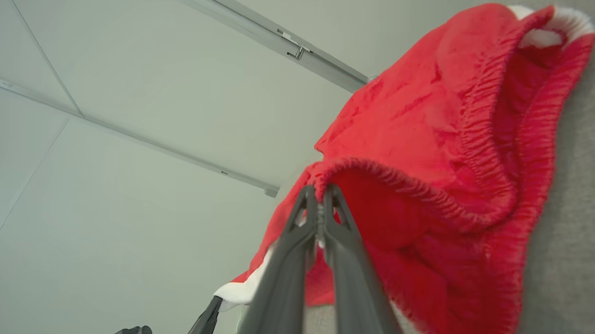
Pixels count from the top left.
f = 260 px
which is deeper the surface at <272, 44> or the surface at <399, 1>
The surface at <272, 44>

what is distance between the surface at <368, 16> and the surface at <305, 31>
Roughly 143 mm

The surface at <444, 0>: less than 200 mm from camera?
Nope

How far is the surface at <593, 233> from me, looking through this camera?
Roughly 76 mm

